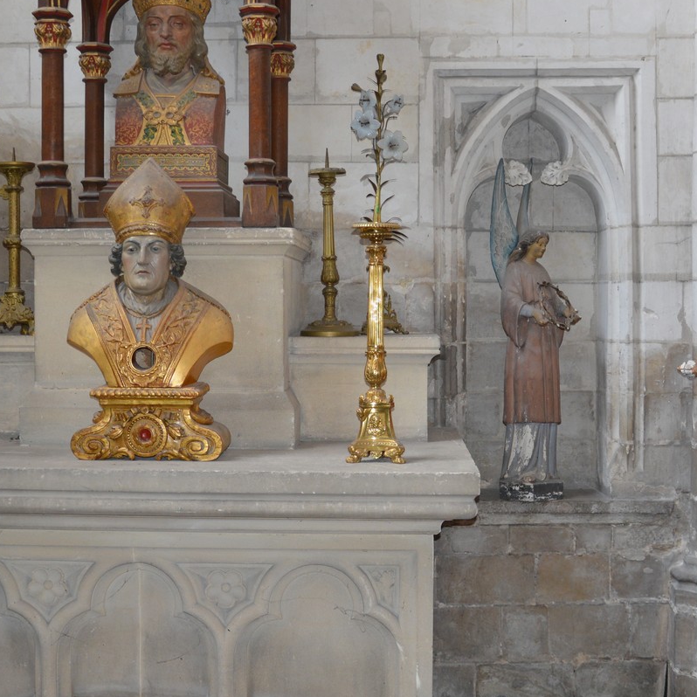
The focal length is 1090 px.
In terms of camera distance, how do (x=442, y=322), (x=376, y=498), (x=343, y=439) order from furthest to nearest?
(x=442, y=322) > (x=343, y=439) > (x=376, y=498)

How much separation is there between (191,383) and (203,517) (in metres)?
0.51

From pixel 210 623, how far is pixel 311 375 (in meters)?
1.12

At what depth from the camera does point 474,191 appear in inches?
218

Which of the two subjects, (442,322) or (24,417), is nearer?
(24,417)

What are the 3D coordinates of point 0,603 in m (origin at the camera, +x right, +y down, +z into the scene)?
(-1.26, 0.92, 3.96)

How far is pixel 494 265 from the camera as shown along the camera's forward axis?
534cm

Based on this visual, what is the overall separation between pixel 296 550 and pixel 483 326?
2107mm

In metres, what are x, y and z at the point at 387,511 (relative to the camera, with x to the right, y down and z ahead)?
(0.13, 0.55, 3.66)

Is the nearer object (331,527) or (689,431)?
(331,527)

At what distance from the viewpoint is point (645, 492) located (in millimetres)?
5229

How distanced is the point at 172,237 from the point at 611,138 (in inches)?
94.7

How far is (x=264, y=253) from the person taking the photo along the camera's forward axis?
168 inches

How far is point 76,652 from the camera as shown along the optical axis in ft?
13.0

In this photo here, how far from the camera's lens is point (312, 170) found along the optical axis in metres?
4.91

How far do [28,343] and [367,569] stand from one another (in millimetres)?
1750

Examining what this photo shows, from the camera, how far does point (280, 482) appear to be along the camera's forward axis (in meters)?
3.65

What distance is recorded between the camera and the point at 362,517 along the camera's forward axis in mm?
3694

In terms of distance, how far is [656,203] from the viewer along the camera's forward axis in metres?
5.17

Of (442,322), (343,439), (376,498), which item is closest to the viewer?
(376,498)

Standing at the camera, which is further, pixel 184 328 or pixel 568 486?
pixel 568 486

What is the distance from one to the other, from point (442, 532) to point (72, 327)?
83.6 inches

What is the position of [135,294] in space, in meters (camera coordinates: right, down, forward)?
(-0.77, -0.20, 3.96)
